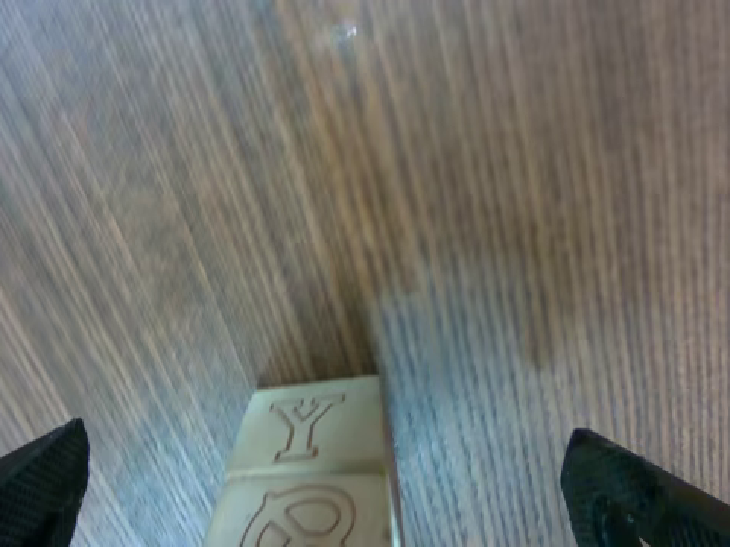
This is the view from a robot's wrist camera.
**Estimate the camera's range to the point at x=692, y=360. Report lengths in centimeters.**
11.4

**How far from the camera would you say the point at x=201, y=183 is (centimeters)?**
9.7

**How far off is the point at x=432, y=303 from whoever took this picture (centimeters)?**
10.8

